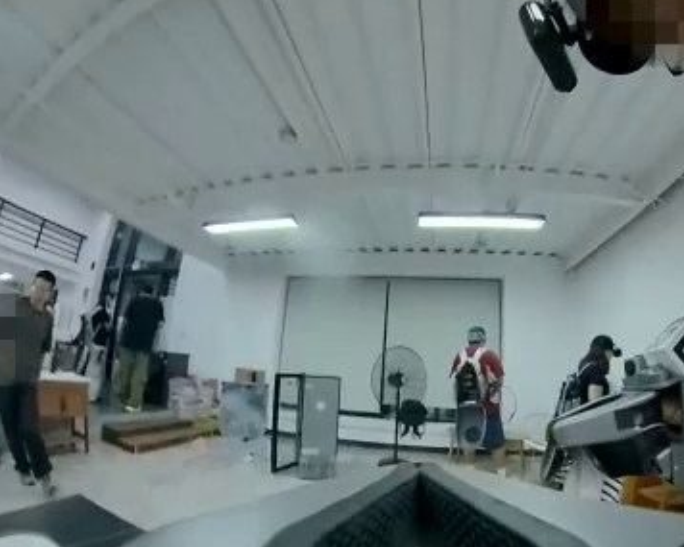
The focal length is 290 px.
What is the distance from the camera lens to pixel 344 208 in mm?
3350

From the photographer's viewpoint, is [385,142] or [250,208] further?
[250,208]

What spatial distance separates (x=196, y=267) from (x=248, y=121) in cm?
392.5

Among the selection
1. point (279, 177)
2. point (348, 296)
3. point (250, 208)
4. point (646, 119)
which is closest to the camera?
point (646, 119)

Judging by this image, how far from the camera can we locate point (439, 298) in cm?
411.9

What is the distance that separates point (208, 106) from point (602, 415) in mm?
2687

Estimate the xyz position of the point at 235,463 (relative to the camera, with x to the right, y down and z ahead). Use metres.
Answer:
(-1.237, 1.961, 2.739)

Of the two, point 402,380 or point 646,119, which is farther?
point 402,380

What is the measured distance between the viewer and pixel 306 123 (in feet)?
7.21

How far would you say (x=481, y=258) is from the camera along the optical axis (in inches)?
156.70

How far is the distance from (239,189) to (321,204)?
0.89m

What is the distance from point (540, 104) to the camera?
5.045 ft

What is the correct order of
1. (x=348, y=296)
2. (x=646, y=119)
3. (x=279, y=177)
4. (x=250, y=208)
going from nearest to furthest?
(x=646, y=119) < (x=279, y=177) < (x=250, y=208) < (x=348, y=296)

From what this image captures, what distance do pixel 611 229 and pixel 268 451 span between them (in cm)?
475.4

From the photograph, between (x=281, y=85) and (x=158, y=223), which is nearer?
(x=281, y=85)

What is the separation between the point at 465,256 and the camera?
4061mm

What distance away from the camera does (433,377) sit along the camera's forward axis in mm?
3795

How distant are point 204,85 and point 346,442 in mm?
4283

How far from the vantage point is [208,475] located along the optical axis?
2.36 metres

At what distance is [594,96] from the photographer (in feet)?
4.31

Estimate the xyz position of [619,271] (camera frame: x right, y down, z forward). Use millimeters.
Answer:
(2900, -140, 2238)

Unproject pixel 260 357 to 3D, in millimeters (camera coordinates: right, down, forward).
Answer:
(-1324, 1299, 4546)

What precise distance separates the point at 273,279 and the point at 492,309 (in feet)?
11.42
